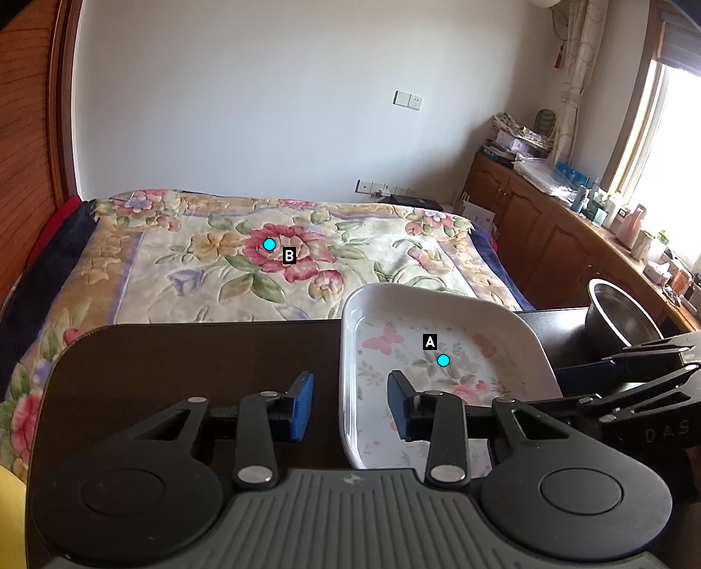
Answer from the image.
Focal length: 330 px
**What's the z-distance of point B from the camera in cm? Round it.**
around 90 centimetres

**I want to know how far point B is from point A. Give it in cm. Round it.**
around 79 centimetres

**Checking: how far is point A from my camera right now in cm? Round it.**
around 20 centimetres

